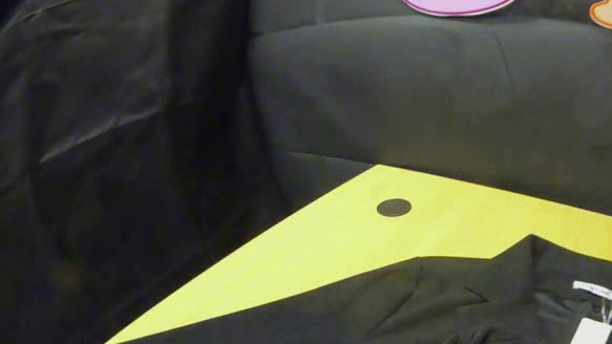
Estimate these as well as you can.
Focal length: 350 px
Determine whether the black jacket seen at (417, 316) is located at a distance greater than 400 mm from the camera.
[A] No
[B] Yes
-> A
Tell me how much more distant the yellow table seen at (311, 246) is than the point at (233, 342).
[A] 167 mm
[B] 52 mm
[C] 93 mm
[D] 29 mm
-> A
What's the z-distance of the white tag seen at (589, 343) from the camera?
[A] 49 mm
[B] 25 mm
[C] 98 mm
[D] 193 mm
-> D
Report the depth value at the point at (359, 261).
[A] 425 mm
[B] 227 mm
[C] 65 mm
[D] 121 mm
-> A
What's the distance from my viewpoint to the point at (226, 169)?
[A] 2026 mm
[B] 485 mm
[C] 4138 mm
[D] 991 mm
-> D
